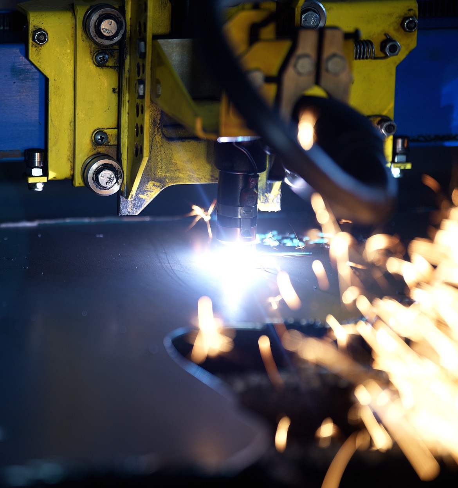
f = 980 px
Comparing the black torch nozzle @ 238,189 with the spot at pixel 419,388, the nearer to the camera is the spot at pixel 419,388.
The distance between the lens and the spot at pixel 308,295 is 1017 mm.
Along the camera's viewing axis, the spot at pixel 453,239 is 1182 mm out.
